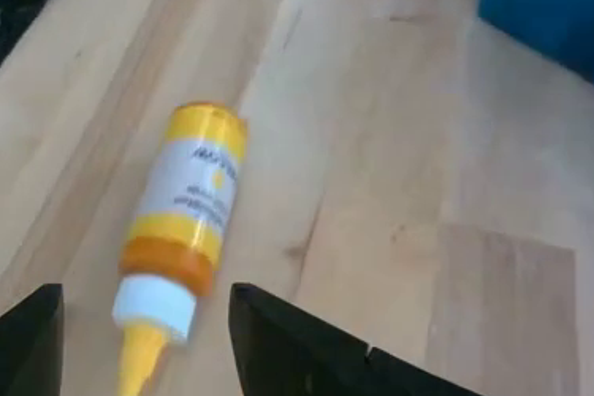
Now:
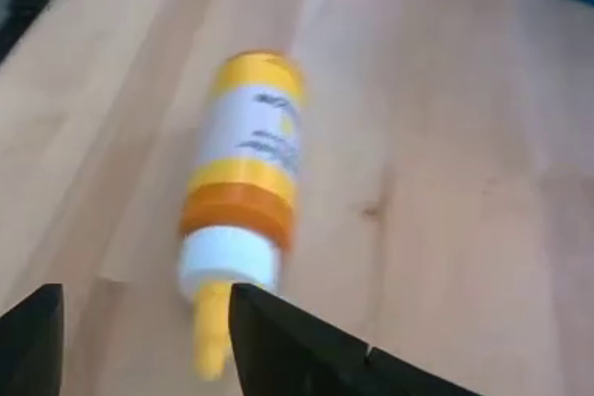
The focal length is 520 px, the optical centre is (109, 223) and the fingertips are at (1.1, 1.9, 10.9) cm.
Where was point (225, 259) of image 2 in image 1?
[150, 307]
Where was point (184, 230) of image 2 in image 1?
[123, 273]
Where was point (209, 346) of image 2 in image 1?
[131, 378]
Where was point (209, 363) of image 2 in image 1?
[130, 393]
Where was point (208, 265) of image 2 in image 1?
[136, 310]
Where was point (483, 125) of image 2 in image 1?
[407, 172]
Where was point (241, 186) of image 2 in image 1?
[170, 240]
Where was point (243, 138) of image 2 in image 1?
[178, 193]
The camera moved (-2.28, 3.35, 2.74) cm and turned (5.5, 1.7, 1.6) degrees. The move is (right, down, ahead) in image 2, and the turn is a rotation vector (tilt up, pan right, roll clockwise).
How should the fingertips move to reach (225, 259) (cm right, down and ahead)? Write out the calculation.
In image 1: (150, 307)
Lens distortion: small
Corrected for the turn = (150, 307) rotated by (-5.5, -1.7, -1.6) degrees = (138, 358)
Disparity in y = 358 − 259 = 99 px
Pixels from centre = 358 − 223 = 135 px
Depth = (focal length × move down − pixels from centre × move ahead) / disparity = (520 × 3.35 − 135 × 2.74) / 99 = (1742 − 369.9) / 99 = 1372.1 / 99 = 13.9 cm
Right of the camera = (x − centre x) × depth / focal length = (225 − 109) × 13.9 / 520 = 3.1 cm
Down from the camera = (y − centre y) × depth / focal length = (259 − 223) × 13.9 / 520 = 1.0 cm
From the fingertips = (right, down, depth) − fingertips = (3.1, 1.0, 13.9) − (1.1, 1.9, 10.9) = (2.0, -0.9, 3.0) cm
Is that point where the fingertips would close? no
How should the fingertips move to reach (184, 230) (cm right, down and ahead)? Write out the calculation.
In image 1: (123, 273)
Lens distortion: small
Corrected for the turn = (123, 273) rotated by (-5.5, -1.7, -1.6) degrees = (110, 324)
Disparity in y = 324 − 230 = 94 px
Pixels from centre = 324 − 223 = 101 px
Depth = (focal length × move down − pixels from centre × move ahead) / disparity = (520 × 3.35 − 101 × 2.74) / 94 = (1742 − 276.74) / 94 = 1465.26 / 94 = 15.6 cm
Right of the camera = (x − centre x) × depth / focal length = (184 − 109) × 15.6 / 520 = 2.2 cm
Down from the camera = (y − centre y) × depth / focal length = (230 − 223) × 15.6 / 520 = 0.2 cm
From the fingertips = (right, down, depth) − fingertips = (2.2, 0.2, 15.6) − (1.1, 1.9, 10.9) = (1.1, -1.7, 4.7) cm
Is that point where the fingertips would close? no
